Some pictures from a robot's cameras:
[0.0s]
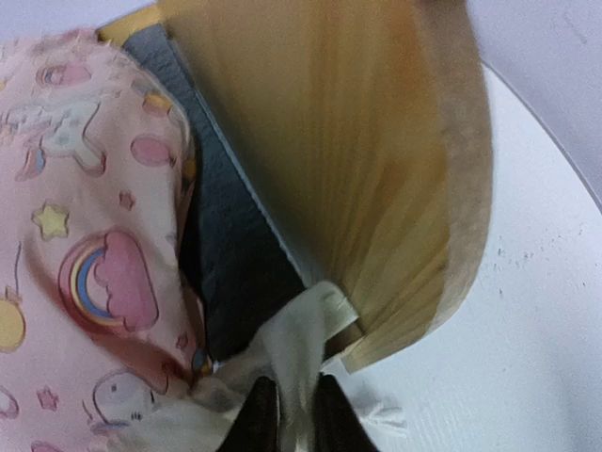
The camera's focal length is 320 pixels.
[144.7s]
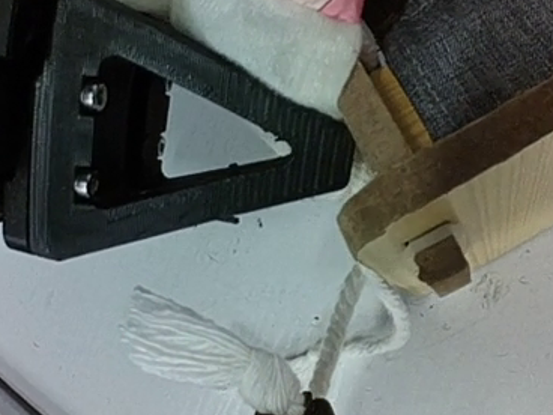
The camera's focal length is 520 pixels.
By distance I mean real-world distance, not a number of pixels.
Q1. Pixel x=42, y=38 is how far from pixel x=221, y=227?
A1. About 0.13 m

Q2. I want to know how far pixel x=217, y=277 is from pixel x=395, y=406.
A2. About 0.09 m

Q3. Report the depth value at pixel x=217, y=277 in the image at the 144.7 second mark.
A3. About 0.22 m

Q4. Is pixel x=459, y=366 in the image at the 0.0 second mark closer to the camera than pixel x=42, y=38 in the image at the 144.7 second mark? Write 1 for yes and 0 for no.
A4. 0

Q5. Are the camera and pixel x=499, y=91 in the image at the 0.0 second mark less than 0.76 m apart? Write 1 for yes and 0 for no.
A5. 1

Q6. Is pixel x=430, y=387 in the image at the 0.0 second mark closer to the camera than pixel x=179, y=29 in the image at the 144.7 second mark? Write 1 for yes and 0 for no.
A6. 0

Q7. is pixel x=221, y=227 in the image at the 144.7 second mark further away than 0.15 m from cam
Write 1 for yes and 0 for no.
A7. 1

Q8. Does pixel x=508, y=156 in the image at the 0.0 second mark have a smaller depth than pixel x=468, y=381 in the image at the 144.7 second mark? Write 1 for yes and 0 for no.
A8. 0

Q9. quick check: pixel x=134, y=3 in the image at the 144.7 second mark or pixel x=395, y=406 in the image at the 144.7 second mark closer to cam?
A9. Pixel x=134, y=3 in the image at the 144.7 second mark

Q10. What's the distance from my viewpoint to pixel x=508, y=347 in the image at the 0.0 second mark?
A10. About 0.18 m

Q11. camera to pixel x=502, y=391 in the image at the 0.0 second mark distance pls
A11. About 0.17 m

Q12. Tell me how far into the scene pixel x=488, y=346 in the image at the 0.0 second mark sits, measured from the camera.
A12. About 0.18 m

